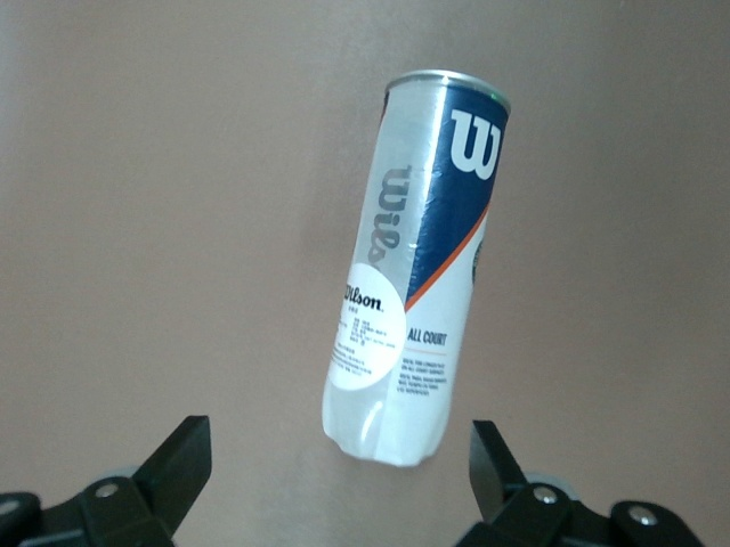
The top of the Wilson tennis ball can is 77 mm above the table.
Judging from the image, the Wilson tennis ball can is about 209 mm long.
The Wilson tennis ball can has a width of 68 mm.
